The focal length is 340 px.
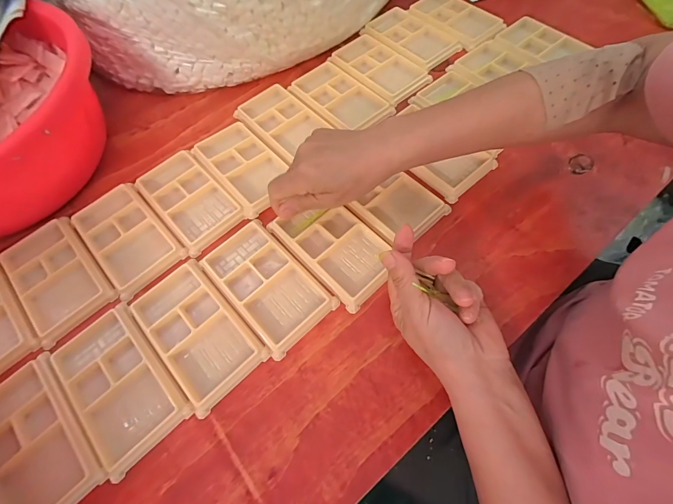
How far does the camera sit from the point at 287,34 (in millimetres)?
426

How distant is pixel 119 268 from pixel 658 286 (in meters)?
0.467

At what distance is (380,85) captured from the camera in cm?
45.6

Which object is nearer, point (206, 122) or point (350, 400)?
point (350, 400)

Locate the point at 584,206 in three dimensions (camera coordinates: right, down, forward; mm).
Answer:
(266, -48, 359)

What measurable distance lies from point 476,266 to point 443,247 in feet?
0.124

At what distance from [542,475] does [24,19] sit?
2.166 feet

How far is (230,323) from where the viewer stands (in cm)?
32.3

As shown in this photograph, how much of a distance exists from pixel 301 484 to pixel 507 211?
0.329 metres

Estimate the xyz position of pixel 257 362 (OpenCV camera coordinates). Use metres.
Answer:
(-0.072, 0.102, 0.310)

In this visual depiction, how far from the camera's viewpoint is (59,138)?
327 millimetres

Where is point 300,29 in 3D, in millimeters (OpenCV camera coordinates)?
(-46, -283, 427)

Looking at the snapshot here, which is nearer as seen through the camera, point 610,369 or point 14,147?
point 610,369

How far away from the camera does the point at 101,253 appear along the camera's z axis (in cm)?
36.1

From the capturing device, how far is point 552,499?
0.702 ft

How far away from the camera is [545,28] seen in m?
0.473

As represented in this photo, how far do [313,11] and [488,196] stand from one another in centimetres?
31.2

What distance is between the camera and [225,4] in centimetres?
37.3

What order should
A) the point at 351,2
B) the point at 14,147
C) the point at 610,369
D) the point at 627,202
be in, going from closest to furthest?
1. the point at 610,369
2. the point at 14,147
3. the point at 627,202
4. the point at 351,2

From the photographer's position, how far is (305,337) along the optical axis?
12.67 inches

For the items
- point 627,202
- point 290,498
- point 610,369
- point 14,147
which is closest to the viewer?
point 610,369

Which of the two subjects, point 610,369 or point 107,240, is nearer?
point 610,369

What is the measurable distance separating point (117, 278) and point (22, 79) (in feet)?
0.943
